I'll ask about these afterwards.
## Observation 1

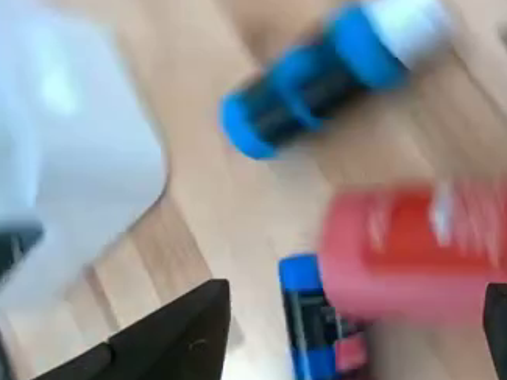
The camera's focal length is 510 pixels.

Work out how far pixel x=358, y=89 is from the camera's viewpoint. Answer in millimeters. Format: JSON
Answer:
{"estimate_mm": 193}
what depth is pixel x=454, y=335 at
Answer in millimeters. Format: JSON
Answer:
{"estimate_mm": 192}
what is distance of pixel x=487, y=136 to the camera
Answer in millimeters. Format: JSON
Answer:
{"estimate_mm": 185}
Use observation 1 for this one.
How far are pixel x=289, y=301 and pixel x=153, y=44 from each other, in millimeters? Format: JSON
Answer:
{"estimate_mm": 176}
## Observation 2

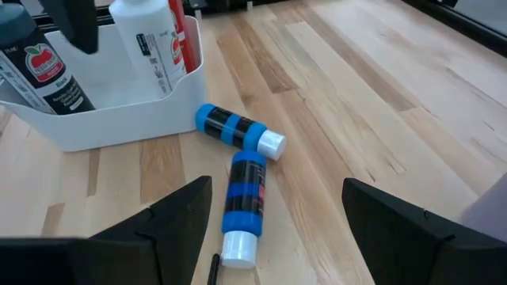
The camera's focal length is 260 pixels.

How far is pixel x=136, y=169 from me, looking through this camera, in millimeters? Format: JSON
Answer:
{"estimate_mm": 276}
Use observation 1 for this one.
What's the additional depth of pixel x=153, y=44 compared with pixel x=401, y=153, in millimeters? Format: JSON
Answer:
{"estimate_mm": 94}
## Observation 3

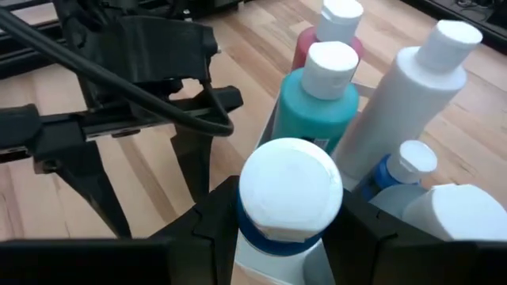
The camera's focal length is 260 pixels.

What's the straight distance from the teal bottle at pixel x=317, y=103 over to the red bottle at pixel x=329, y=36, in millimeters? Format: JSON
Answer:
{"estimate_mm": 57}
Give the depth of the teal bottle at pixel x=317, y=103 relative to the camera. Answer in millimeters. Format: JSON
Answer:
{"estimate_mm": 150}
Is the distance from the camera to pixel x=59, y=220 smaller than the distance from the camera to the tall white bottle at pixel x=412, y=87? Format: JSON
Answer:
{"estimate": false}
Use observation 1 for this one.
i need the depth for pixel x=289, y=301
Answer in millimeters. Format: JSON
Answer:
{"estimate_mm": 203}
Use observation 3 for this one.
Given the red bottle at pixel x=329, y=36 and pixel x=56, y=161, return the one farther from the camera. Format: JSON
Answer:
{"estimate": "red bottle at pixel x=329, y=36"}
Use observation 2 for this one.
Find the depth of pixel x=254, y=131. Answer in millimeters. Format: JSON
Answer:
{"estimate_mm": 263}
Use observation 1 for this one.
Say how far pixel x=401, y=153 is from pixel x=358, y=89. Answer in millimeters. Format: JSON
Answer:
{"estimate_mm": 34}
